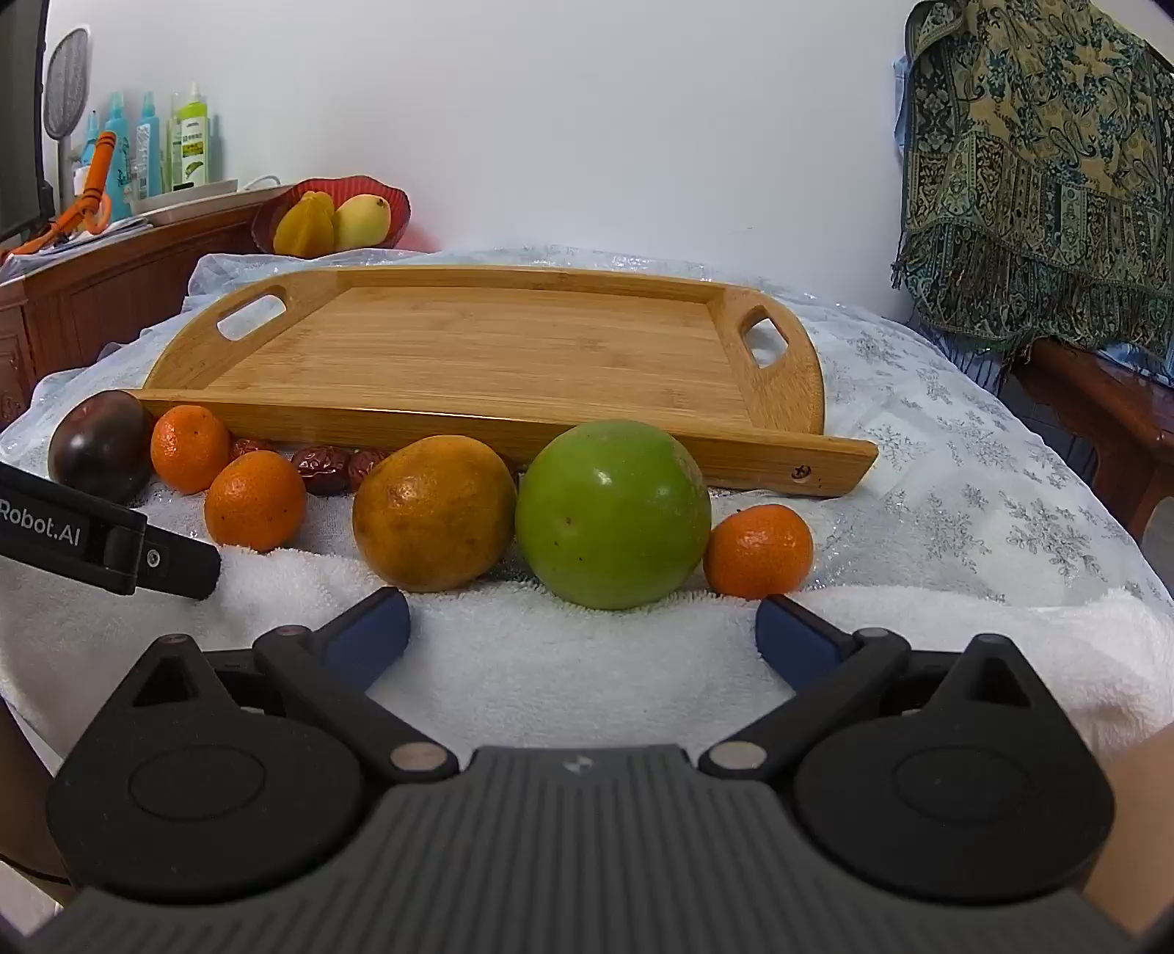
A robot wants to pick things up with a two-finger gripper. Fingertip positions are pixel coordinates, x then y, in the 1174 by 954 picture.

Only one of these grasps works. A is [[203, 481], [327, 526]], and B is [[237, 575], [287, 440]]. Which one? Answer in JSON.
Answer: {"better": "A", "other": "blocked"}

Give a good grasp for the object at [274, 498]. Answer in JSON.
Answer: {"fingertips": [[183, 534], [329, 476]]}

